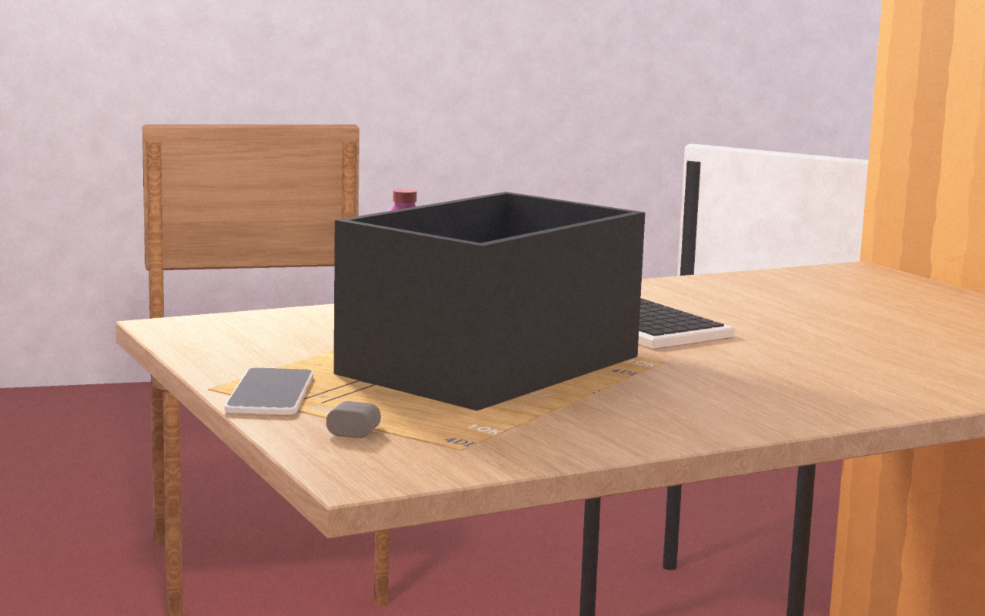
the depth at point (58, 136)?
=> The depth is 4.09 m.
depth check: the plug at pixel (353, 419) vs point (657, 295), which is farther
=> Point (657, 295), I'd say.
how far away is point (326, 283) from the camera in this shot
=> It's 4.37 m away.
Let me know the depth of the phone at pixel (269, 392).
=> The depth is 1.58 m.
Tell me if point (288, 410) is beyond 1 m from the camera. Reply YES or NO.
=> YES
